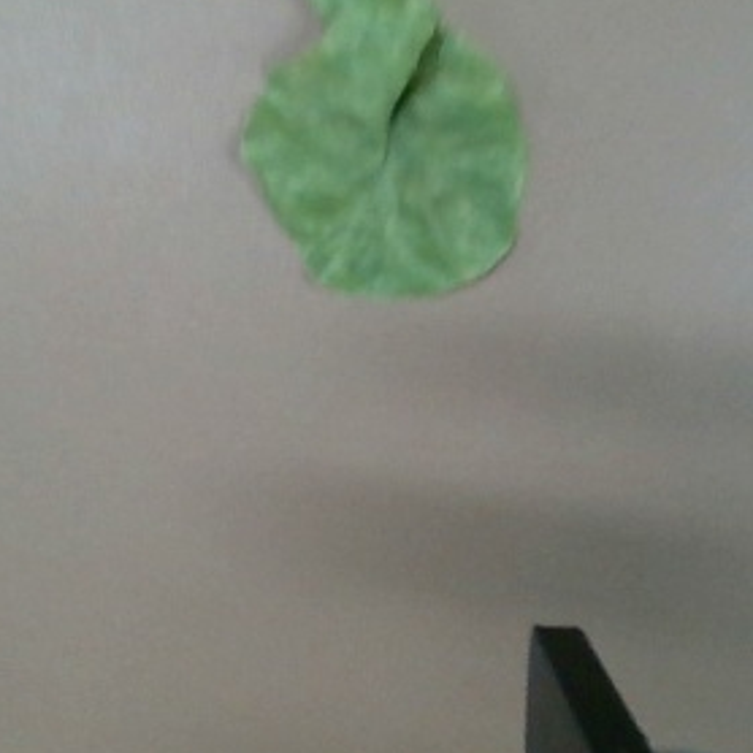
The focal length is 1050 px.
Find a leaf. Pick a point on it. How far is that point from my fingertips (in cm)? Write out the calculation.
Where the fingertips would meet: at (221, 677), depth ≈ 16.4 cm
Leaf: at (383, 147), depth ≈ 41.1 cm
Forward = object depth - fingertip depth = 41.1 - 16.4 = 24.7 cm
Right of the fingertips ≈ 4.8 cm
Down from the fingertips ≈ -11.4 cm
Distance = sqrt(forward^2 + right^2 + down^2) = sqrt(24.7^2 + 4.8^2 + (-11.4)^2) = 27.6 cm
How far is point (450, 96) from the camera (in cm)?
40.8
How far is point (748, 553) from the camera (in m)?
0.42
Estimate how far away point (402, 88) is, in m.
0.40
